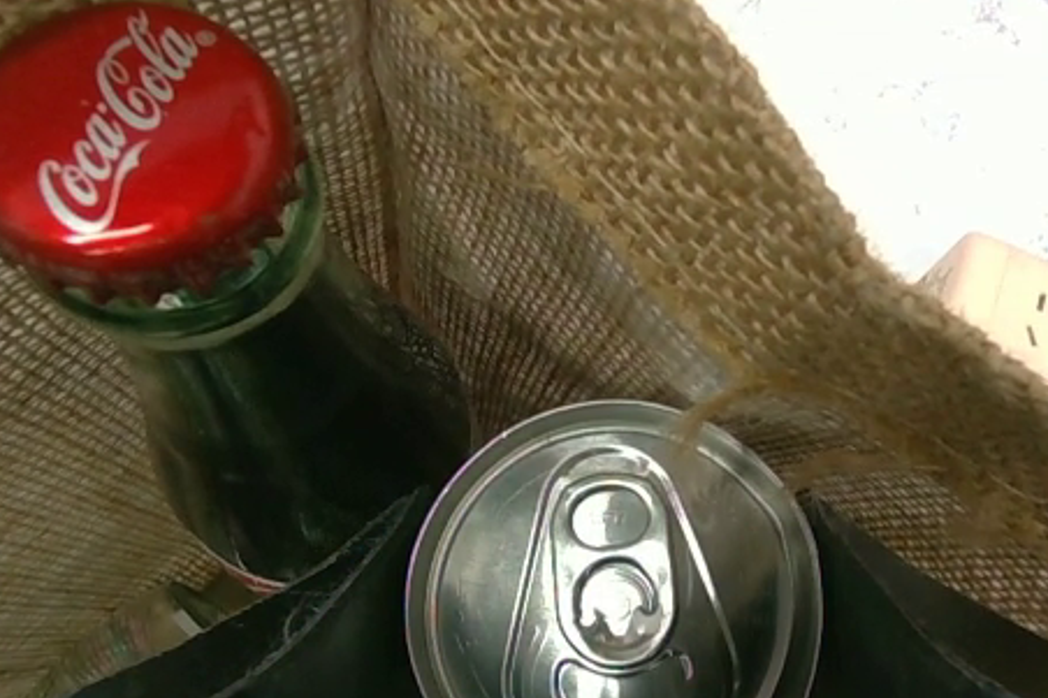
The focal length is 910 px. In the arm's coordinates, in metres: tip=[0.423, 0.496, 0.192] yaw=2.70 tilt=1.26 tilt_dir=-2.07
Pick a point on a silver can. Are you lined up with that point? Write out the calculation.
Silver can: at (615, 590)
Going straight down, the gripper lands at: (616, 520)
Gap right in the image ≈ -0.005 m
Gap up in the image ≈ -0.017 m
Image right, in the arm's axes = (cos(yaw), sin(yaw)) = (cos(2.70), sin(2.70)) = (-0.904, 0.427)
Image up, in the arm's axes = (-sin(yaw), cos(yaw)) = (-0.427, -0.904)
Move = gap right × image right + gap up × image up = -0.005 × (-0.904, 0.427) + (-0.017) × (-0.427, -0.904) = (0.012, 0.013) m
New position = tip + move = (0.423, 0.496) + (0.012, 0.013) = (0.435, 0.509) m
Distance to move = √(0.012² + 0.013²) = 0.018 m
Lined up (within 0.02 m)? 0.018 < 0.02, so yes
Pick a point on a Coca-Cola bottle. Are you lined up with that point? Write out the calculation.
Coca-Cola bottle: at (124, 149)
Going straight down, the gripper lands at: (616, 520)
Gap right in the image ≈ -0.055 m
Gap up in the image ≈ 0.013 m
Image right, in the arm's axes = (cos(yaw), sin(yaw)) = (cos(2.70), sin(2.70)) = (-0.904, 0.427)
Image up, in the arm's axes = (-sin(yaw), cos(yaw)) = (-0.427, -0.904)
Move = gap right × image right + gap up × image up = -0.055 × (-0.904, 0.427) + 0.013 × (-0.427, -0.904) = (0.044, -0.035) m
New position = tip + move = (0.423, 0.496) + (0.044, -0.035) = (0.467, 0.461) m
Distance to move = √(0.044² + (-0.035)²) = 0.056 m
Lined up (within 0.02 m)? 0.056 ≥ 0.02, so no
